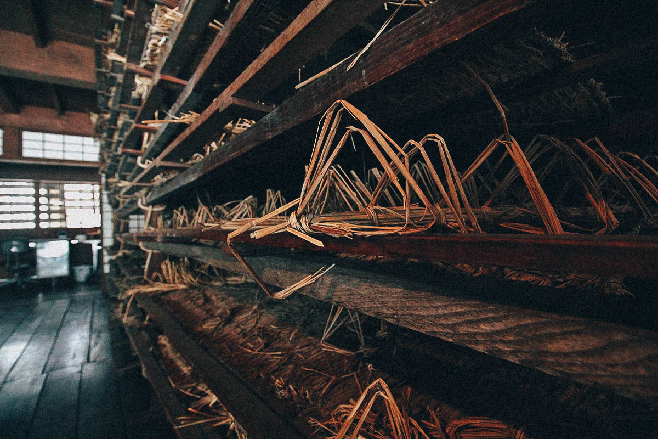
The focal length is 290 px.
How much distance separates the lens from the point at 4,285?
6.79 m

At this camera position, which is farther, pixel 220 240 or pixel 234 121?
pixel 234 121

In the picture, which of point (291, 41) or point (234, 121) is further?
point (234, 121)

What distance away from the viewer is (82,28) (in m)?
3.95

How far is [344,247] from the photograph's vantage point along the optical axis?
0.56 metres

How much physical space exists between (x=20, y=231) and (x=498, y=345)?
34.9 feet

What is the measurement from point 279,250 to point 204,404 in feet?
3.05

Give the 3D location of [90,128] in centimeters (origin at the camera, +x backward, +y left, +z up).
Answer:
(-737, 607, 231)

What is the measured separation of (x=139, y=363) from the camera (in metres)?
2.79

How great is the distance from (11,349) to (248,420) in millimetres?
4458

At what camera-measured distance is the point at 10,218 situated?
735 centimetres

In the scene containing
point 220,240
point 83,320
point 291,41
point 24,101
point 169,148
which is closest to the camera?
point 291,41

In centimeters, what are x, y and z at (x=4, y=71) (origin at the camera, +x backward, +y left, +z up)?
(-366, 409, 186)

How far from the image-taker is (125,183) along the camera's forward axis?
2992 mm

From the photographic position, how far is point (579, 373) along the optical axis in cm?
35

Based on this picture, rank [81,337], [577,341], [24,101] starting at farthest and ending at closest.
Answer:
1. [24,101]
2. [81,337]
3. [577,341]

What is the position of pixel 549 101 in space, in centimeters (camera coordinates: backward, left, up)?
(-82, -62, 33)

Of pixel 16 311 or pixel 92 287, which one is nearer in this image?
pixel 16 311

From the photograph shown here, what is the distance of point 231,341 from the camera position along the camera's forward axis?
1543 millimetres

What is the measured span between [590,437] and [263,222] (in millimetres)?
907

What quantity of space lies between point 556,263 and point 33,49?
5.86 meters

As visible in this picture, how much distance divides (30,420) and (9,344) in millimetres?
2313

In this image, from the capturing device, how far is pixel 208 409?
1372 millimetres
